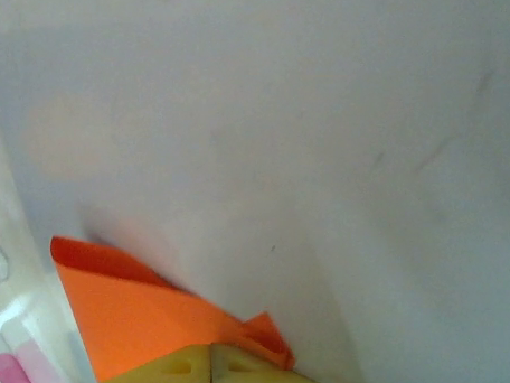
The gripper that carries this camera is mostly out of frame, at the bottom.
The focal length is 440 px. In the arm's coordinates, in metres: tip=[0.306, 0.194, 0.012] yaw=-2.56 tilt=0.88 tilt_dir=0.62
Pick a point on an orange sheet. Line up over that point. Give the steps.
Orange sheet: at (134, 318)
Going straight down, the gripper lands at: (224, 359)
Error right in the picture: about -0.029 m
Error up in the picture: about -0.005 m (as if seen from straight overhead; perspective puts the point's pixel above the landing spot)
Picture right, in the arm's axes = (cos(yaw), sin(yaw)) = (cos(-2.56), sin(-2.56)) = (-0.836, -0.549)
Picture up, in the arm's axes = (-sin(yaw), cos(yaw)) = (0.549, -0.836)
Move = error right * picture right + error up * picture up = -0.029 * (-0.836, -0.549) + (-0.005) * (0.549, -0.836) = (0.021, 0.020) m
New position = tip + move = (0.306, 0.194) + (0.021, 0.020) = (0.327, 0.214) m
Distance to move = sqrt(0.021^2 + 0.020^2) = 0.029 m
Lined up before the move (within 0.02 m)? 0.029 >= 0.02, so no
